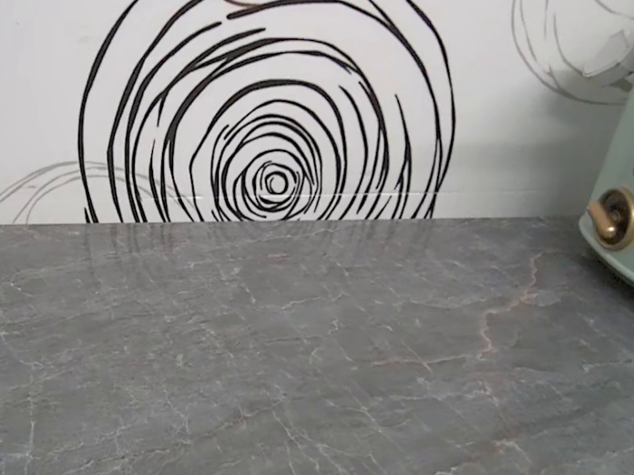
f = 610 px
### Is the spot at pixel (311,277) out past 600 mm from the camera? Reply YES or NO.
NO

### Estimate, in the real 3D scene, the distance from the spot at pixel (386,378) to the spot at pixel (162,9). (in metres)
I get 0.296 m.

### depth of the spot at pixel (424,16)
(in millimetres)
516 mm or so.

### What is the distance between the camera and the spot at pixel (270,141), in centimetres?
52.1 cm from the camera.

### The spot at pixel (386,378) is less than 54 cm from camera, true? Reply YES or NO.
YES

